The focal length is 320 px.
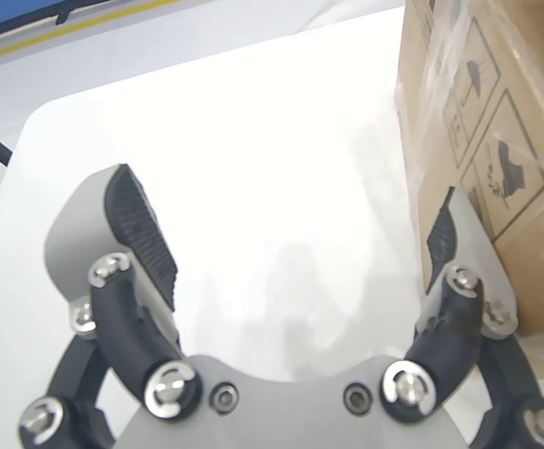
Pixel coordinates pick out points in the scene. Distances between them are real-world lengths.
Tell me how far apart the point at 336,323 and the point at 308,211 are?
0.269ft

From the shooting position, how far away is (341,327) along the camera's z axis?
0.21 m

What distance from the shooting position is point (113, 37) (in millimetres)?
1662

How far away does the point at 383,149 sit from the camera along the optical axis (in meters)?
0.26

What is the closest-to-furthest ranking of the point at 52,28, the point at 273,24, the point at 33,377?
the point at 33,377 → the point at 273,24 → the point at 52,28

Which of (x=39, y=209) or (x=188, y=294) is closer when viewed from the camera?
(x=188, y=294)

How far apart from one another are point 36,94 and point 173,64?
28.94 inches

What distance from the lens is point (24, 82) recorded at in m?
1.61

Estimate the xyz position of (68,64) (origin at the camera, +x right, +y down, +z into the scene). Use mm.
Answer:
(-1106, -854, 1622)

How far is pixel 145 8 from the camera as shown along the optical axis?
1.75 metres

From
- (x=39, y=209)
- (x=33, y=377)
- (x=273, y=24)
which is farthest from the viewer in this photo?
(x=273, y=24)

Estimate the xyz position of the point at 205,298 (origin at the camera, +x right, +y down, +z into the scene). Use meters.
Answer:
(-0.045, 0.051, 0.232)

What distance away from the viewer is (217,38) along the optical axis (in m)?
1.49

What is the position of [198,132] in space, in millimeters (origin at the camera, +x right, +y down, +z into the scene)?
(-73, -91, 308)

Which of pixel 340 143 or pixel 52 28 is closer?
pixel 340 143

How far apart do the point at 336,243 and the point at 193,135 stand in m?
0.18

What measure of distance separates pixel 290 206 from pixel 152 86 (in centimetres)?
24.3

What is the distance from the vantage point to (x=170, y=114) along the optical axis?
330 millimetres

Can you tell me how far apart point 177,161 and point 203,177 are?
36 millimetres

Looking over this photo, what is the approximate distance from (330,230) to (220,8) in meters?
1.84

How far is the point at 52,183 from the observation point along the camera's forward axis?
0.32 metres

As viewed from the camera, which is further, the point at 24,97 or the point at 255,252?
the point at 24,97

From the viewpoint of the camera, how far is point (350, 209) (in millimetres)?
238
